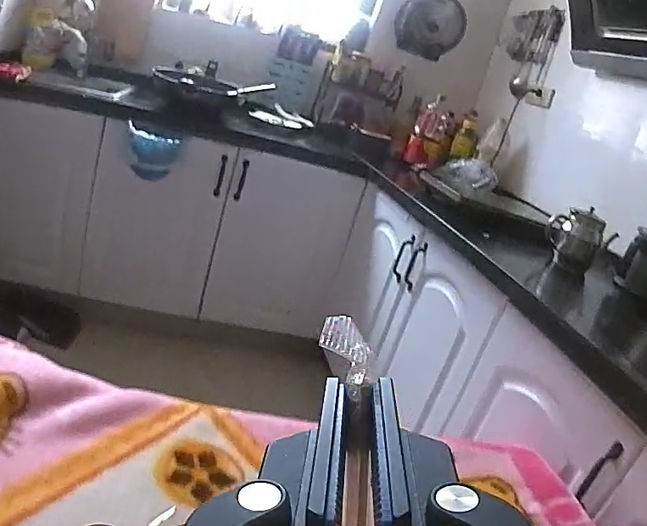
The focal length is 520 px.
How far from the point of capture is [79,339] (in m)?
1.487

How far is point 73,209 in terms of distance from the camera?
144.7cm

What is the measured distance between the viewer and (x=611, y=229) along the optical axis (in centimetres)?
130.1

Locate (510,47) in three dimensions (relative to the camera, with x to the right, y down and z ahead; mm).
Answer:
(756, -891, 1931)

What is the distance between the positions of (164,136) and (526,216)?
3.257 feet

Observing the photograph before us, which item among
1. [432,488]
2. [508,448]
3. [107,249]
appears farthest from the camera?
[107,249]

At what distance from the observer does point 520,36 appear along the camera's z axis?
1.865m

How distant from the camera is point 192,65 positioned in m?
1.876

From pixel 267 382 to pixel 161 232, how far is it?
56.0cm

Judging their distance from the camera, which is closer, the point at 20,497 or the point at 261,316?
the point at 20,497

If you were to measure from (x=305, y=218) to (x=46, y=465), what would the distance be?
4.161 feet

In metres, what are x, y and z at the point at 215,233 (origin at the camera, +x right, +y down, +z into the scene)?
(-0.330, -0.090, 1.579)

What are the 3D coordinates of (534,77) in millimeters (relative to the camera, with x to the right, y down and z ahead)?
(783, -701, 1766)

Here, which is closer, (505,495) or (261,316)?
(505,495)

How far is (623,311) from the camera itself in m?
0.871

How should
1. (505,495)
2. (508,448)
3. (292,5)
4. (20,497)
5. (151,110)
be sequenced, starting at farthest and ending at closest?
(292,5), (151,110), (508,448), (505,495), (20,497)

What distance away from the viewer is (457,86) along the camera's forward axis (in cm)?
207.1

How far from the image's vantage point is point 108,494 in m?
0.407

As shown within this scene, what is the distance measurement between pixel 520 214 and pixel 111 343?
1.242 metres

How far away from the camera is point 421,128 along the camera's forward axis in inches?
70.56

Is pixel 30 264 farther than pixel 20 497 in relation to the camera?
Yes

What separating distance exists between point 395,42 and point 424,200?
3.393 ft

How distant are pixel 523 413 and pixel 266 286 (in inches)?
41.43
